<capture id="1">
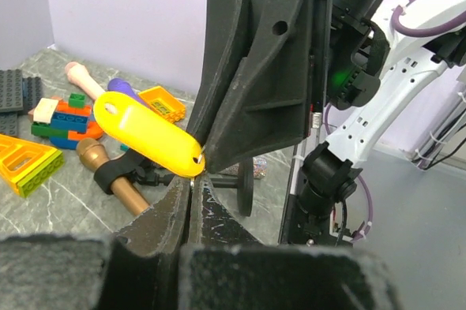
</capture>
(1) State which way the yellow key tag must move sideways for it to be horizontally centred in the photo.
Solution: right
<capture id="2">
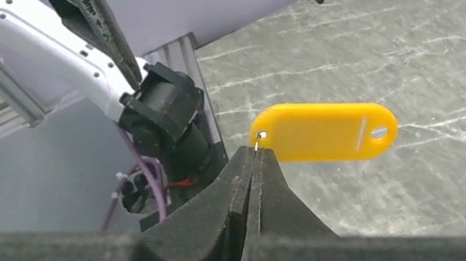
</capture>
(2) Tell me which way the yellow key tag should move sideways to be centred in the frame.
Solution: left
